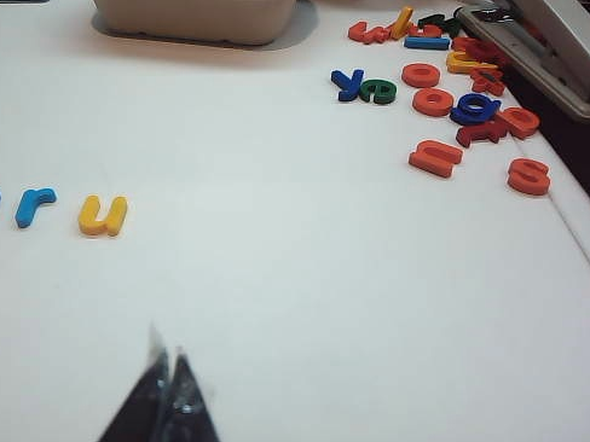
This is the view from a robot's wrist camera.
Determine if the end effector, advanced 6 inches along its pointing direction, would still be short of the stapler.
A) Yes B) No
A
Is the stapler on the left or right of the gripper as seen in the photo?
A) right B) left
A
